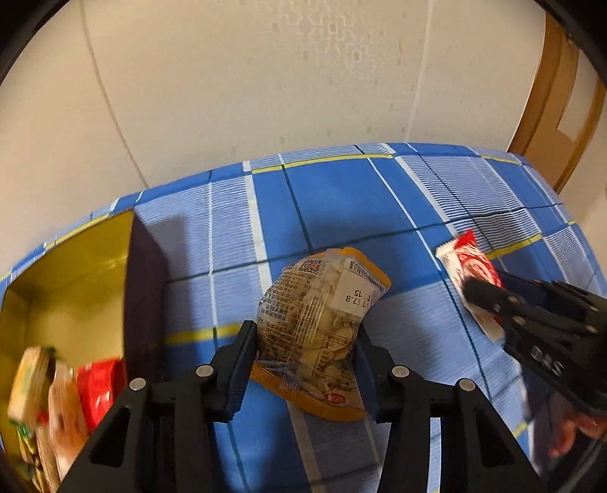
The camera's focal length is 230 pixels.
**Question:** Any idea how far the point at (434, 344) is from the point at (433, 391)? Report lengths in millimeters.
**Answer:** Approx. 83 mm

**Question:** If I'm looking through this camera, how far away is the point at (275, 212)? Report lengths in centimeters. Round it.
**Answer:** Approx. 20 cm

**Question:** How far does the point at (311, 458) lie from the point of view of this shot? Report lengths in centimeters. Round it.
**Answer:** Approx. 10 cm

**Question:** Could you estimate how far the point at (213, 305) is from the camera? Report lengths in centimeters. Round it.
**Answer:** Approx. 15 cm

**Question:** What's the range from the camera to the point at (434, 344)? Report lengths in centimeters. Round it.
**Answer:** Approx. 13 cm

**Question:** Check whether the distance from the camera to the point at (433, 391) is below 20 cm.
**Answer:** Yes

